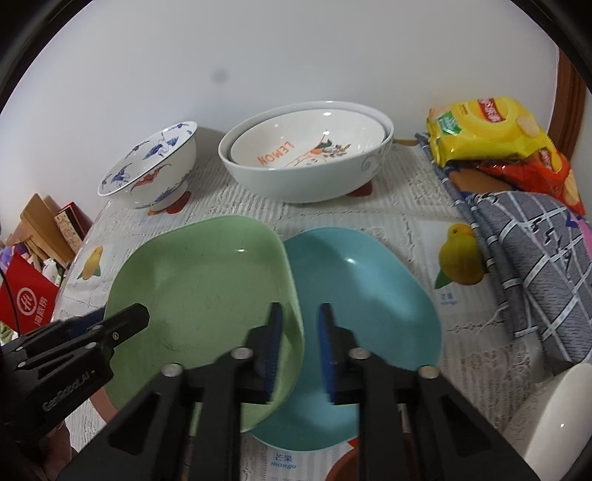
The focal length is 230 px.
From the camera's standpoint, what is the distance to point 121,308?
12.9 centimetres

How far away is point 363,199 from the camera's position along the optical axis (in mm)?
233

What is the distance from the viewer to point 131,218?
0.962 ft

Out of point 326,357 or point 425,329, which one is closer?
point 326,357

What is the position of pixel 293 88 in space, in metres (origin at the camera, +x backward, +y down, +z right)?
(-0.271, -0.238, -0.010)

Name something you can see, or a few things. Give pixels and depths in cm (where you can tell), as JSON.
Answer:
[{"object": "grey checked cloth", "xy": [536, 266]}, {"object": "grey bowl", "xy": [307, 162]}, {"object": "red bag", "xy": [29, 296]}, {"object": "blue plate", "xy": [362, 296], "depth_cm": 15.8}]

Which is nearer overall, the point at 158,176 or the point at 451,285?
the point at 451,285

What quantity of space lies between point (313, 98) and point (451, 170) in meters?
0.218

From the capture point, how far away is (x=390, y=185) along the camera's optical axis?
241mm

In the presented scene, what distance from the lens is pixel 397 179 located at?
9.72 inches

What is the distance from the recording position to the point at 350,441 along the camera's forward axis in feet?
0.349

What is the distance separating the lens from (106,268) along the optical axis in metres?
0.235

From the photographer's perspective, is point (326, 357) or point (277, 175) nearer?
point (326, 357)

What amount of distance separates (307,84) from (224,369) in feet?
1.134

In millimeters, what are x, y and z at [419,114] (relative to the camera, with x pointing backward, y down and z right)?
(-277, -217, 187)

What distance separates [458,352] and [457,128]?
244 mm

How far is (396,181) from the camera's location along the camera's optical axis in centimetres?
24.4

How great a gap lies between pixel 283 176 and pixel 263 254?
68 millimetres
